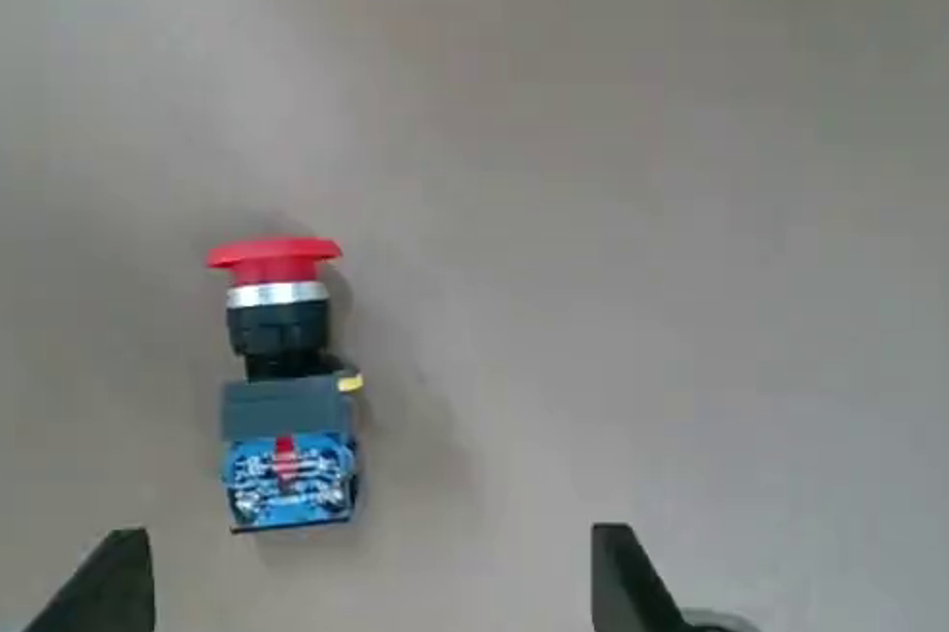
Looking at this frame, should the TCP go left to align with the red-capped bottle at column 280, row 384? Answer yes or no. Yes
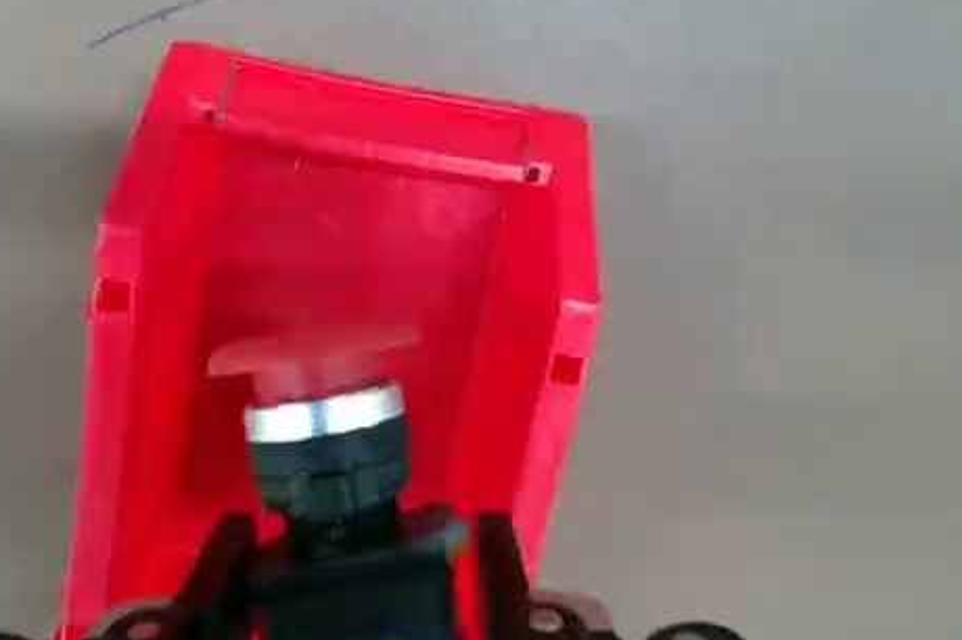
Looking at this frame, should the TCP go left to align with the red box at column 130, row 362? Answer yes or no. Yes
